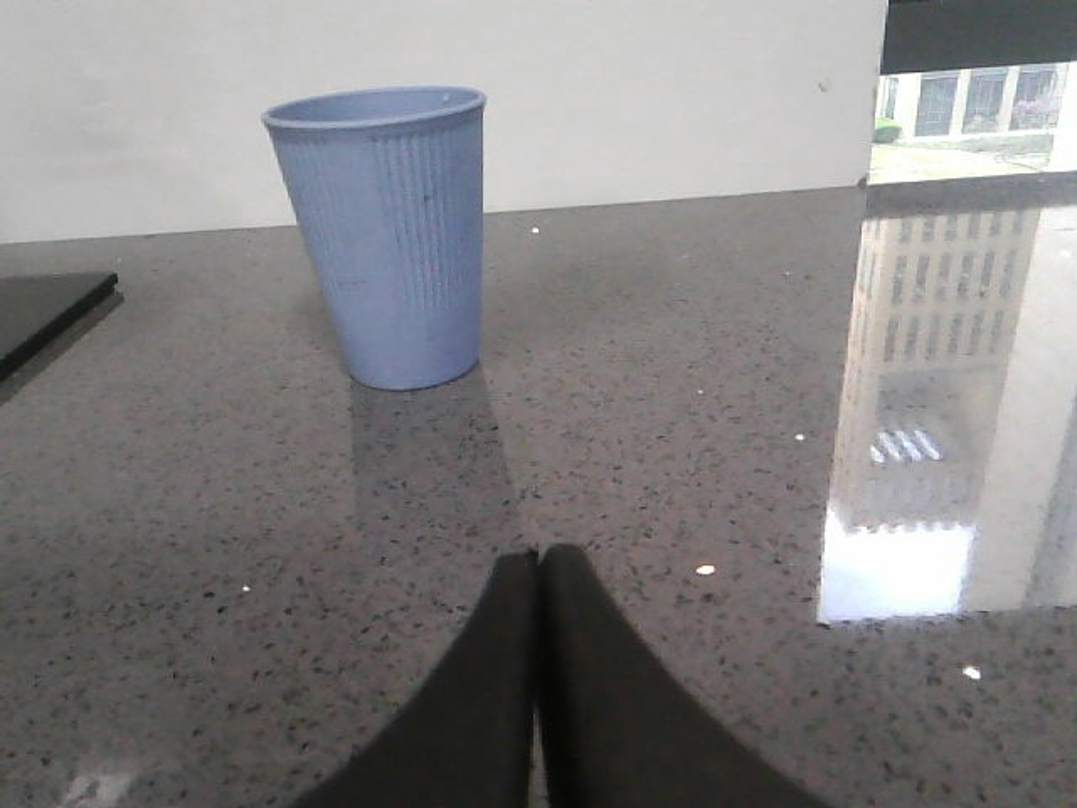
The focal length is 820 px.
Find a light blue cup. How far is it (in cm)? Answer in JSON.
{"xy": [379, 164], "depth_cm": 28.3}
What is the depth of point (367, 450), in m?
0.298
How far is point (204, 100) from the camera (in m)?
0.537
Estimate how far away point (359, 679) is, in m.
0.202
